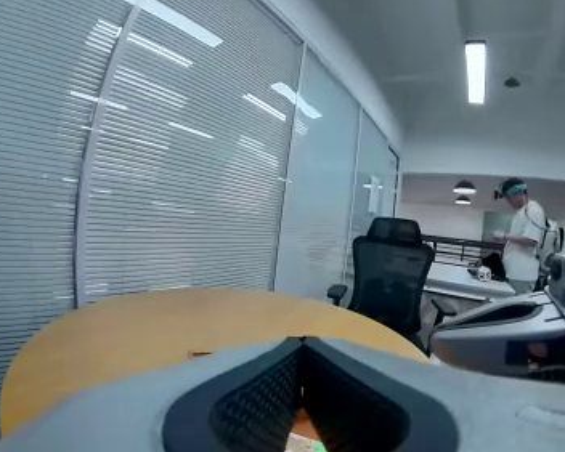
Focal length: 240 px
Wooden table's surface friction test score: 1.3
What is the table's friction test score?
The wooden table's friction test score is 1.3.
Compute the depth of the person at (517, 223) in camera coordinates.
142 cm.
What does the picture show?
An office with a round-edged wooden table, a black office chair, glass partitions with blinds, and a person in white standing in the background, seen past a dark gripper.
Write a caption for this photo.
A gripper's view across a wooden table in a glass-walled office.
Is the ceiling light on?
Yes, it's on.
